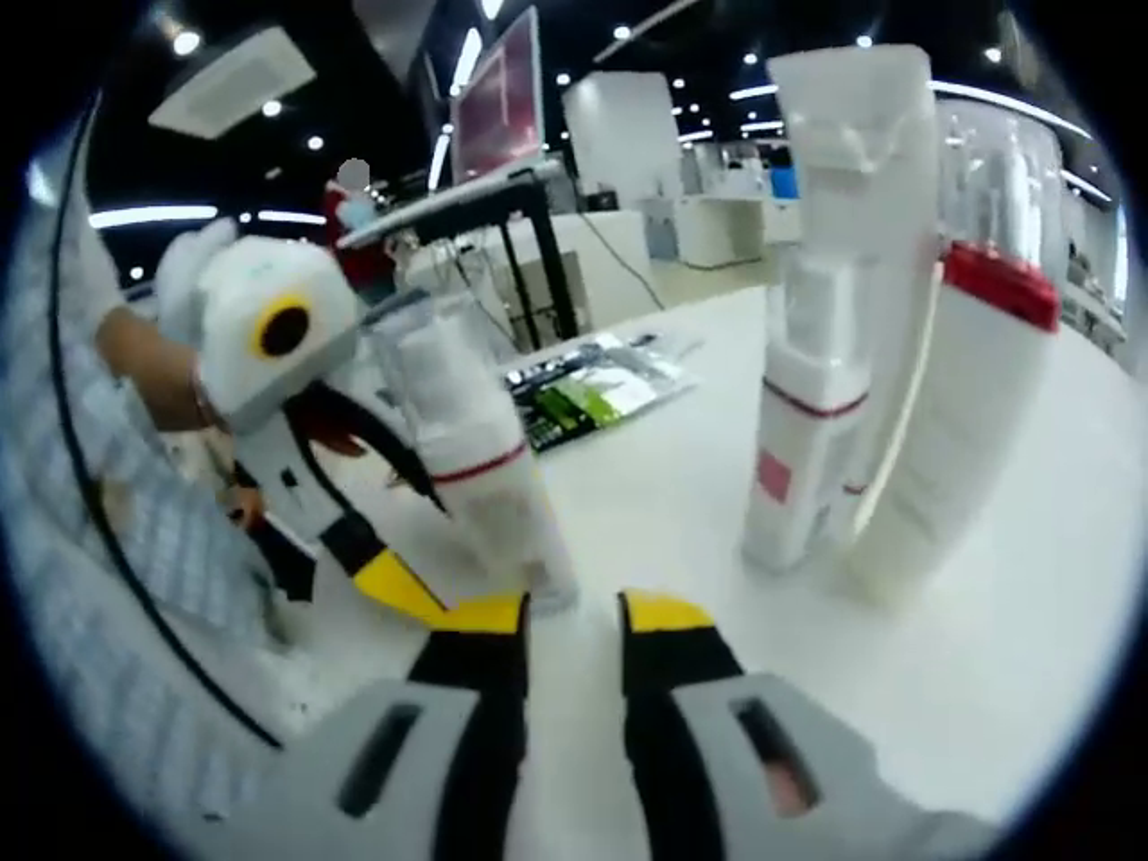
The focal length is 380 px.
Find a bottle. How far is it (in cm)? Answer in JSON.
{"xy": [463, 422], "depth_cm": 9.4}
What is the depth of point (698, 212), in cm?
271.9
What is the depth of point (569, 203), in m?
3.96
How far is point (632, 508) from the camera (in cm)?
18.5
